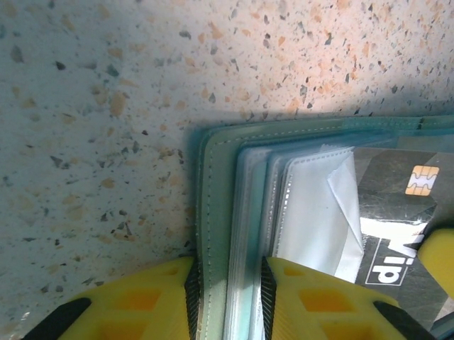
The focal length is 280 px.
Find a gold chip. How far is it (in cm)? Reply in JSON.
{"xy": [422, 180], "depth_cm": 9.4}
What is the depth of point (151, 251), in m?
0.083
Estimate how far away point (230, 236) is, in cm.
8.6
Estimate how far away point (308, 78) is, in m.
0.089
